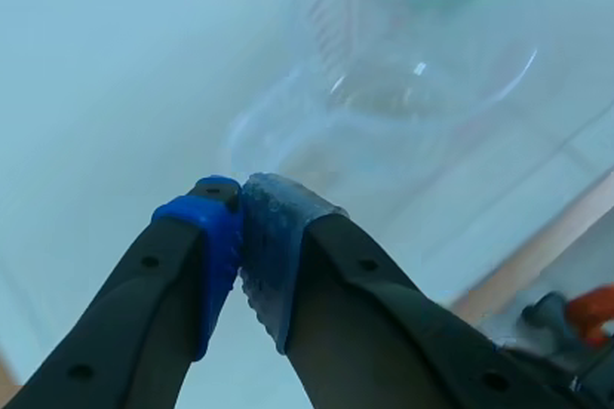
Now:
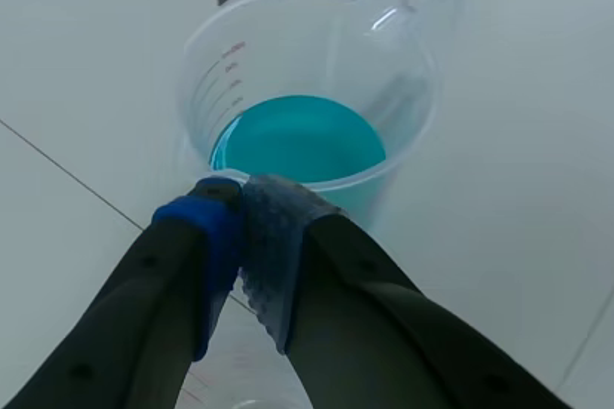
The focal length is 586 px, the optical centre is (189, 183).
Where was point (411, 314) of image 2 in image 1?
on the gripper
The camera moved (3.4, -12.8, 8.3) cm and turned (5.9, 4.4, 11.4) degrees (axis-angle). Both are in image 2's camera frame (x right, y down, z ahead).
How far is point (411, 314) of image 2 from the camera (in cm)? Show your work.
Match in image 1: it moves with the camera, so can't triangulate
Depth by eye ≈ 7.8 cm
